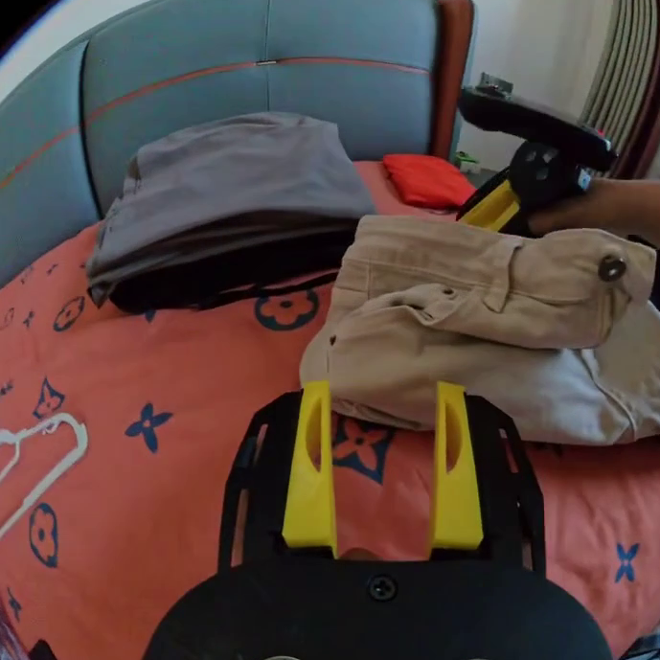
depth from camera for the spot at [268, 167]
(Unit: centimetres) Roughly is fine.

36

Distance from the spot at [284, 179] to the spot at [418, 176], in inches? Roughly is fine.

18

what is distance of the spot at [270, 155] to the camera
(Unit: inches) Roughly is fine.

15

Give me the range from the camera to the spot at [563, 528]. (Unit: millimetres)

146

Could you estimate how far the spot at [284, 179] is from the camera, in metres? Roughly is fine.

0.35

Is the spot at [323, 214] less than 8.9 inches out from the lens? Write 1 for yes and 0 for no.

0

